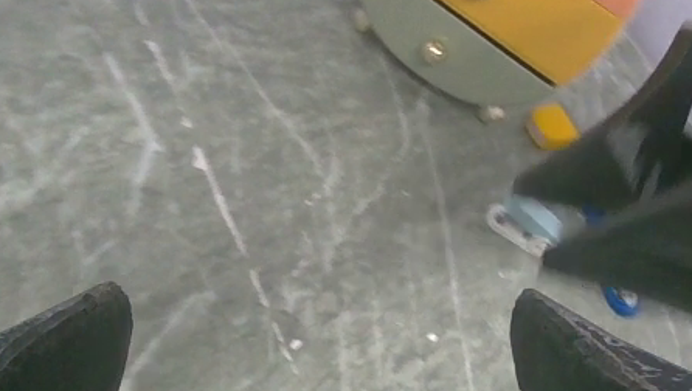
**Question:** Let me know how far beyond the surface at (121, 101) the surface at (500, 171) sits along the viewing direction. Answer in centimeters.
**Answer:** 11.6

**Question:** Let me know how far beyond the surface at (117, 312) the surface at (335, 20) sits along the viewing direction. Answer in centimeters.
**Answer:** 53.6

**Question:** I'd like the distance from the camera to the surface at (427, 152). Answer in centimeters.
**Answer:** 62.5

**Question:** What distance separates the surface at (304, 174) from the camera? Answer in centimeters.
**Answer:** 56.1

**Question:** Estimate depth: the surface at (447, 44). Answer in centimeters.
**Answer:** 60.8

